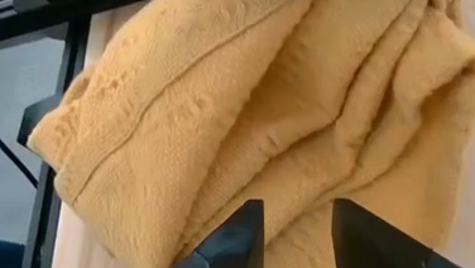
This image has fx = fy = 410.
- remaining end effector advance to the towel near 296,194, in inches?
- 1.8 in
